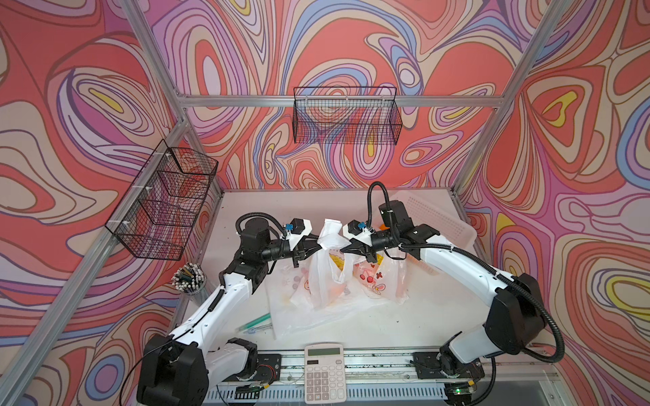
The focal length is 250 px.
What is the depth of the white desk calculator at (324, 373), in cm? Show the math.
Edge pixels: (304, 373), (345, 373)
Physical size ≈ 11.9 cm
Apparent size = 345 - 304 = 41 px
Depth = focal length * physical size / apparent size = 250 * 11.9 / 41 = 72.6 cm
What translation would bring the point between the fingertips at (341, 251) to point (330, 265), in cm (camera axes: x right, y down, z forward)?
-3.3, 4.1, -0.8
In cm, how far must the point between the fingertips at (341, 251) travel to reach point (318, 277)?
10.7
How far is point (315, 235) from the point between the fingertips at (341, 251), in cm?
11.3
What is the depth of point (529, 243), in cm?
81.7
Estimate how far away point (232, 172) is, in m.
1.182
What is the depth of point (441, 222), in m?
1.020
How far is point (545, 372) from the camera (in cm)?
74.2
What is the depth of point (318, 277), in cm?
75.9
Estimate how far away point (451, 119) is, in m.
0.999
